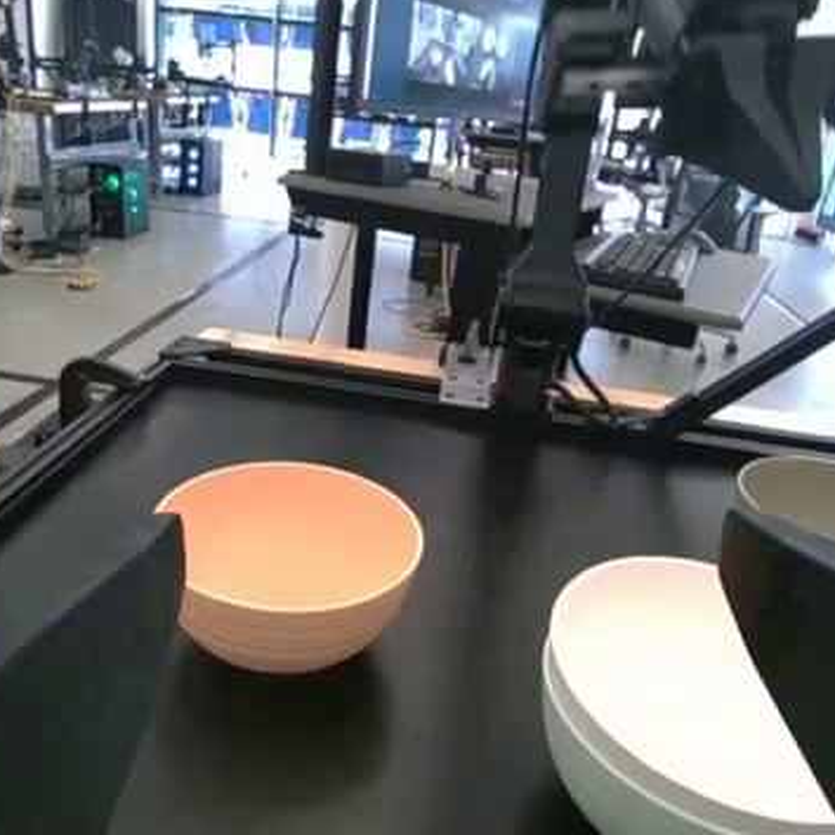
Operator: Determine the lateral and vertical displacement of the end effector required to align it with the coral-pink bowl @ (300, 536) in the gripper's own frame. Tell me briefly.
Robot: Move 0.066 m left and 0.178 m down.
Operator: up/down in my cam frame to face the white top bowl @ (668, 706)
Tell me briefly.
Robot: Direction: down.
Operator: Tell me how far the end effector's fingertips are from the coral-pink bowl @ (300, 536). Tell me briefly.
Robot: I estimate 0.380 m.
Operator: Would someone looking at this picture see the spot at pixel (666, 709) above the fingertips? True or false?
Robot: False.
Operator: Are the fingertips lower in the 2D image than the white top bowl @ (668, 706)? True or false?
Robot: False.
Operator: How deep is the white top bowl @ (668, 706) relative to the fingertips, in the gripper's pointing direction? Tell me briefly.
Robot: 0.224 m forward.
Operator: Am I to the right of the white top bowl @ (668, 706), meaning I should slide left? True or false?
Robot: false
